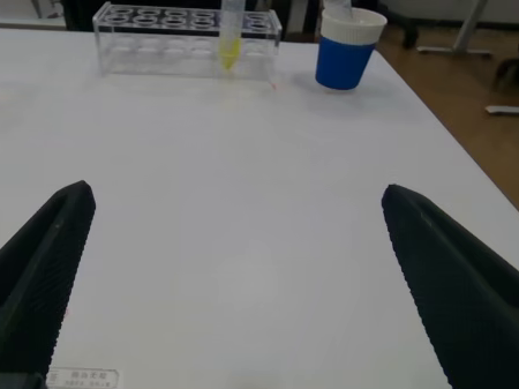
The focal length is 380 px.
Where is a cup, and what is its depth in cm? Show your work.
Pixel: (350, 36)
Endpoints: (319, 45), (371, 51)
Size in pixels = sqrt((371 - 319)^2 + (51 - 45)^2) = 52 px
Actual size ≈ 6.3 cm
Distance from the camera = focal length * actual size / size in pixels = 380 * 6.3 / 52 = 46.0 cm
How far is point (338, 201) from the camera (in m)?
0.34
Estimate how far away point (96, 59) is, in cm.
54.8
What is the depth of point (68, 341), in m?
0.23
